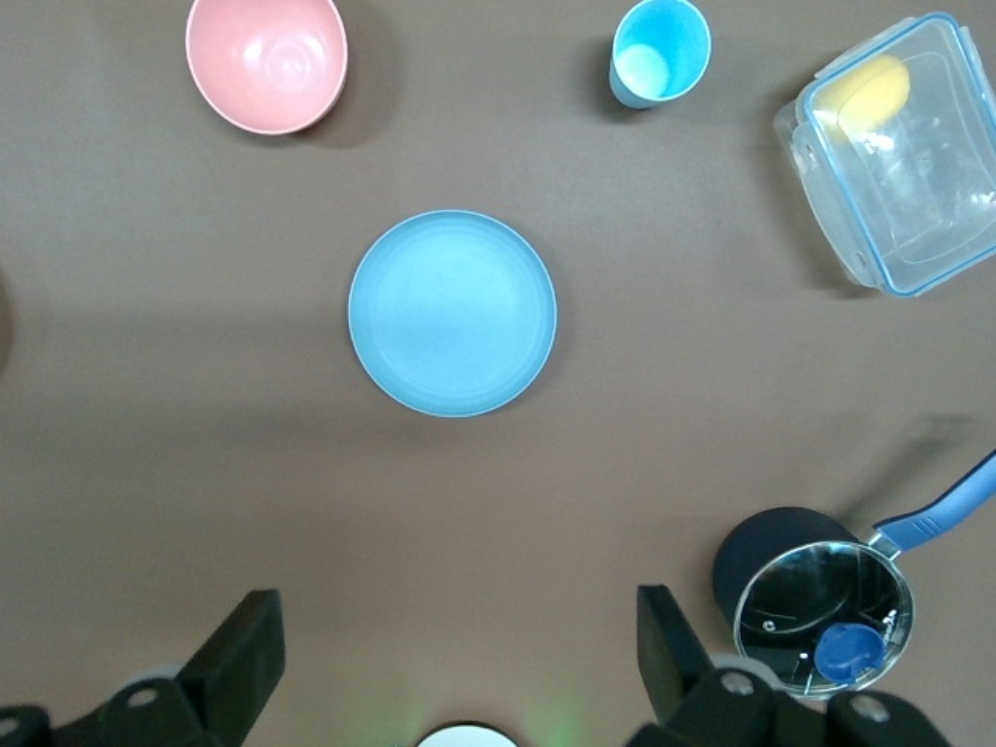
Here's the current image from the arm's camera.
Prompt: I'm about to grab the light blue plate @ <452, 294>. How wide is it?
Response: ~0.203 m

